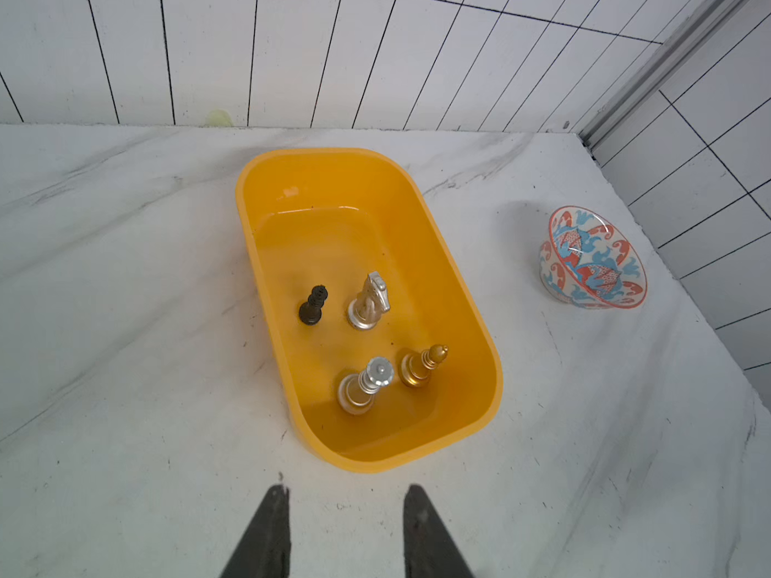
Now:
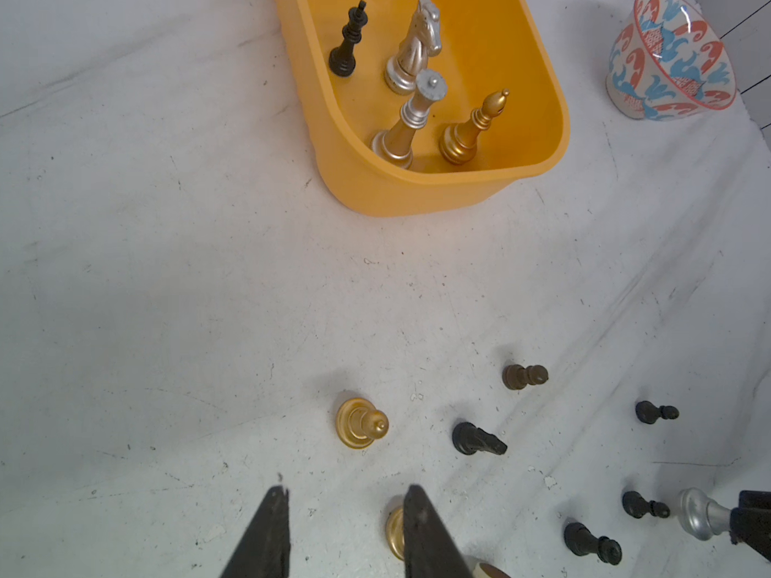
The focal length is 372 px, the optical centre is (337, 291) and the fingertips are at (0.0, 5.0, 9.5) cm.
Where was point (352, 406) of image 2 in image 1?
out of view
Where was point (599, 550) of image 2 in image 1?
out of view
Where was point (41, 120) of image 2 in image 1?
[50, 425]
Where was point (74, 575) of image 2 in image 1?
out of view
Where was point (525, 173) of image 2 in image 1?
[469, 431]
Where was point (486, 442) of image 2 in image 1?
out of view
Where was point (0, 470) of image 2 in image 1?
out of view
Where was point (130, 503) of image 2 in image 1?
out of view
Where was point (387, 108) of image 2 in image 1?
[352, 346]
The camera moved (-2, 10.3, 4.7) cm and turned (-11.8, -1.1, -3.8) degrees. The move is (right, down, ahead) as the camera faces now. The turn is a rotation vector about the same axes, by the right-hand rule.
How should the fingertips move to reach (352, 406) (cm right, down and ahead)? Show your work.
Same point in image 1: out of view, so can't triangulate
Estimated depth ≈ 20.1 cm
Right of the camera ≈ 0.8 cm
Down from the camera ≈ 5.8 cm
From the fingertips = (right, down, depth) - fingertips = (0.8, 5.8, 20.1) - (0.0, 5.0, 9.5) = (0.8, 0.8, 10.6) cm
Would the fingertips close on that exact spot? no
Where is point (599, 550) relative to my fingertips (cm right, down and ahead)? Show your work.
Same point in image 1: out of view, so can't triangulate
Estimated depth ≈ 21.5 cm
Right of the camera ≈ 15.1 cm
Down from the camera ≈ 14.0 cm
From the fingertips = (right, down, depth) - fingertips = (15.1, 14.0, 21.5) - (0.0, 5.0, 9.5) = (15.1, 9.0, 12.0) cm
Would the fingertips close on that exact spot? no
